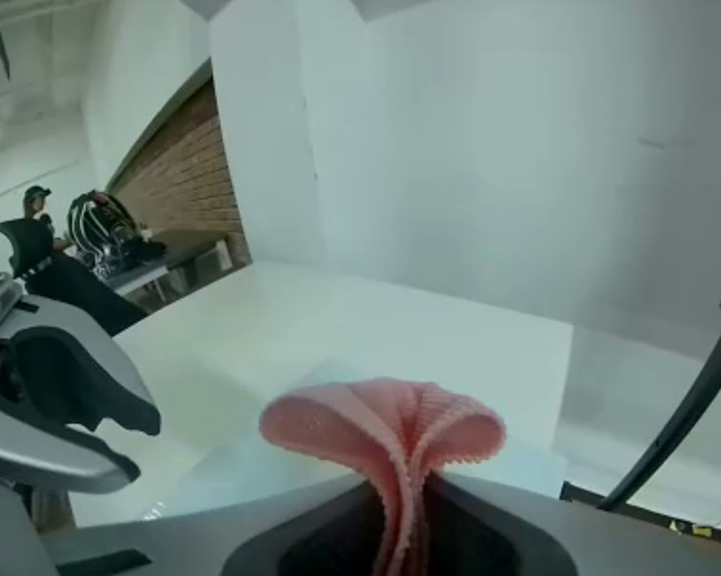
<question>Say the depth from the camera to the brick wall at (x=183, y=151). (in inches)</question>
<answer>Estimated at 57.9 in.</answer>
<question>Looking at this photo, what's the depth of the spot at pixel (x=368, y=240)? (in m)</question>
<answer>0.721 m, roughly.</answer>
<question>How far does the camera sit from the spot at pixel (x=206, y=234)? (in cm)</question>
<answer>Its depth is about 148.3 cm.</answer>
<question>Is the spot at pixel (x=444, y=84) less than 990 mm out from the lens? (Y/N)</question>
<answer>Y</answer>
